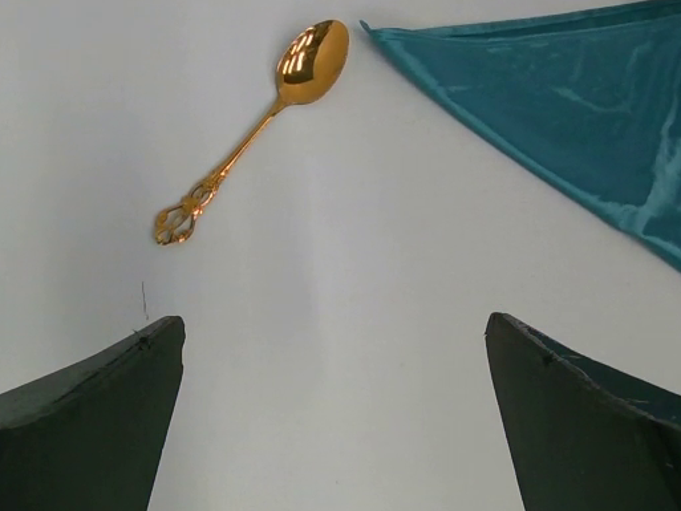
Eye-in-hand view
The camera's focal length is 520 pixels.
Prompt: If I'm looking through this camera, how far away is the spot at pixel (5, 305) (cm)?
Response: 32.2

Prompt: Where along the depth axis is the spot at pixel (538, 392), counting from the camera (cm)?
Response: 11.1

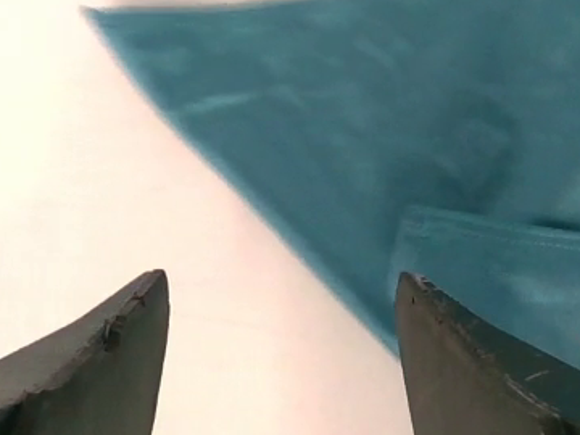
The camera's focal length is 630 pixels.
Prompt: If I'm looking through this camera, how far away is the spot at pixel (319, 153) (cm)?
Response: 28.1

Prompt: Where along the depth axis is the spot at pixel (517, 356), counting from the camera (cm)?
Response: 9.3

